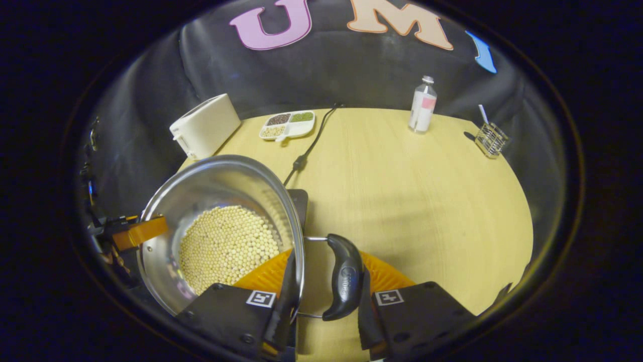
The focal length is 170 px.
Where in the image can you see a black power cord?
(309, 148)

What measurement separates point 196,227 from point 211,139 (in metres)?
0.307

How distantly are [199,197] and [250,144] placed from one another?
26.6 centimetres

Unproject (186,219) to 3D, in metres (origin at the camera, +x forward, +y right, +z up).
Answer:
(0.202, -0.236, -0.069)

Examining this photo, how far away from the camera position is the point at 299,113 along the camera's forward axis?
0.483 m

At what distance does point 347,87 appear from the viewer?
458 millimetres

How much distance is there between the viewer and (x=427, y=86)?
0.272 meters

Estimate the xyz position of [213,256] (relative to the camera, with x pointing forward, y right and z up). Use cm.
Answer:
(17.3, -15.5, -11.6)

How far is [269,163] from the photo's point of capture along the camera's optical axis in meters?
0.361

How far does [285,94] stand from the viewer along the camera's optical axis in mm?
494

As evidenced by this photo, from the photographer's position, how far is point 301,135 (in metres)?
0.401

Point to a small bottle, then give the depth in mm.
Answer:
(422, 103), 307 mm

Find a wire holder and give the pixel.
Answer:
[491, 138]

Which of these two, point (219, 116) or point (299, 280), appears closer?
point (299, 280)

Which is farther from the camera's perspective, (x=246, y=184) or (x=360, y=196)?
(x=360, y=196)

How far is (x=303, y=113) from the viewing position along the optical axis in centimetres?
47.7

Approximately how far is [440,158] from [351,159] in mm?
236

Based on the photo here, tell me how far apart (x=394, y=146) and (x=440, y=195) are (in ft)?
0.575

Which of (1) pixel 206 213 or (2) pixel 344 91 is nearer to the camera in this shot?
(1) pixel 206 213

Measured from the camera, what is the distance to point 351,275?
0.089 meters
